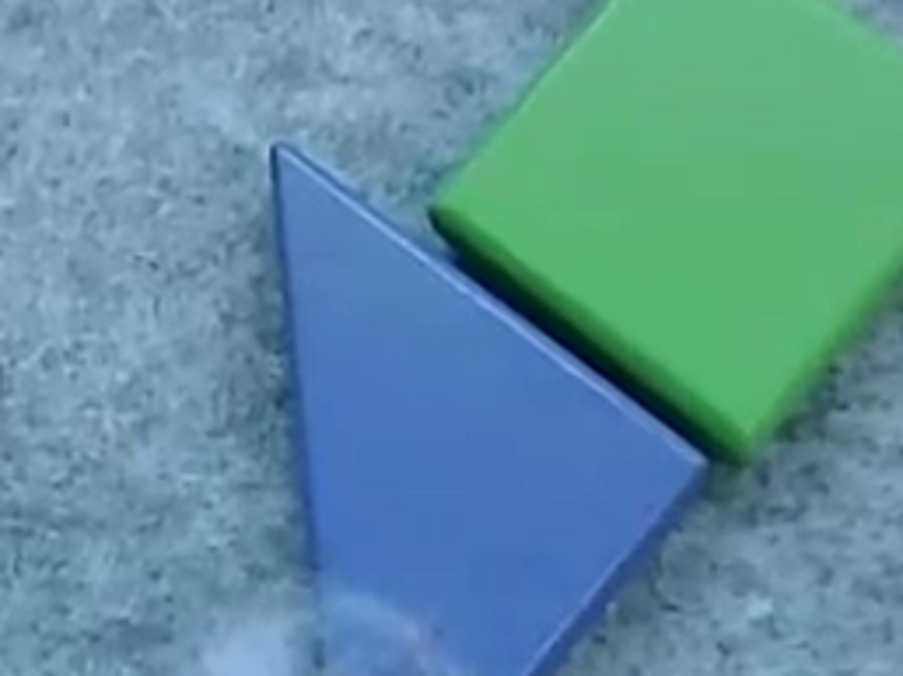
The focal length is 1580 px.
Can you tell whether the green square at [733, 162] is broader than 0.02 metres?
Yes.
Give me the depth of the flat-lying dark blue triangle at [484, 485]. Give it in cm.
12.9
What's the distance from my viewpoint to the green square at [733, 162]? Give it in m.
0.130
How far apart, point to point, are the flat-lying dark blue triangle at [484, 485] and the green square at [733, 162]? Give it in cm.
3.3
